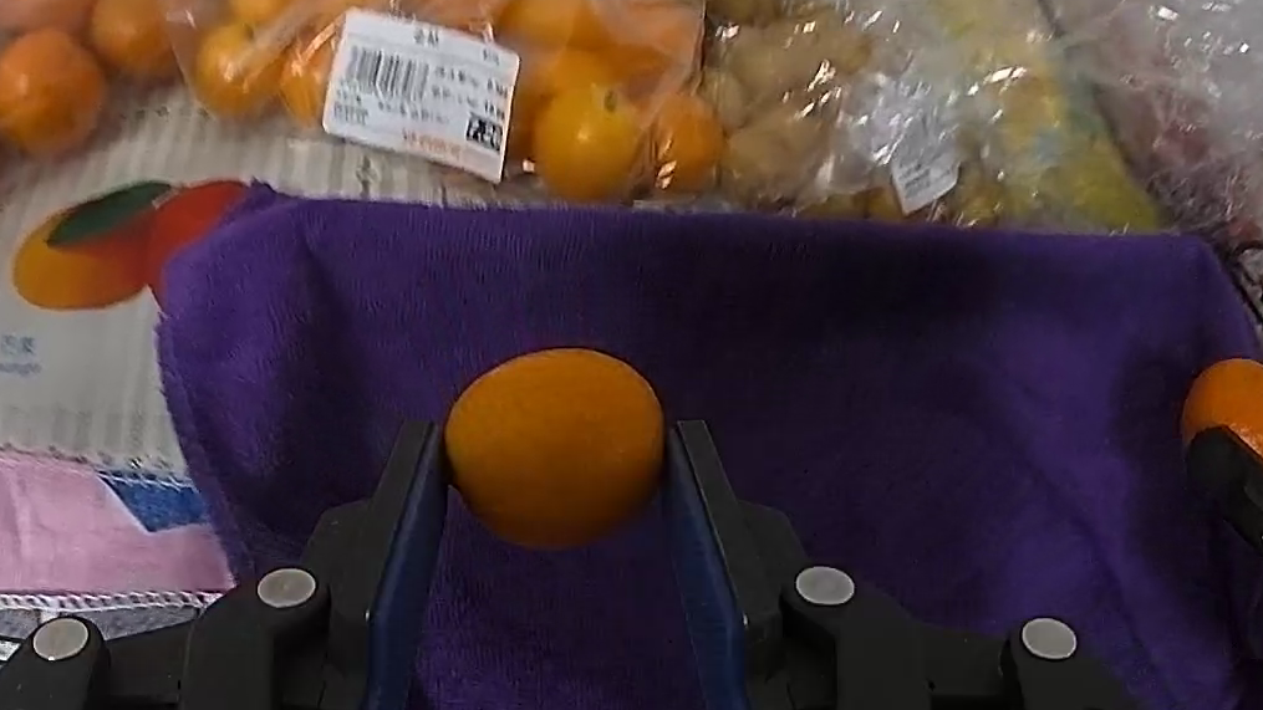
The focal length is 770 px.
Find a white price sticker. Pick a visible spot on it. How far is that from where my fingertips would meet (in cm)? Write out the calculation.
Where the fingertips would meet: at (550, 448), depth ≈ 13.1 cm
White price sticker: at (410, 88), depth ≈ 20.6 cm
Forward = object depth − fingertip depth = 20.6 − 13.1 = 7.5 cm
Right of the fingertips ≈ -3.9 cm
Down from the fingertips ≈ -7.9 cm
Straight-line distance = √(forward² + right² + down²) = √(7.5² + (-3.9)² + (-7.9)²) = 11.6 cm
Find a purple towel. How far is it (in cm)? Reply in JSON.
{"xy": [955, 408], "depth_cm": 20.1}
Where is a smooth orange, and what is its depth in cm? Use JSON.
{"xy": [50, 88], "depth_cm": 19.3}
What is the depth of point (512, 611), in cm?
15.5
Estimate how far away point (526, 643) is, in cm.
15.1
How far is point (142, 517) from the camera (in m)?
0.153
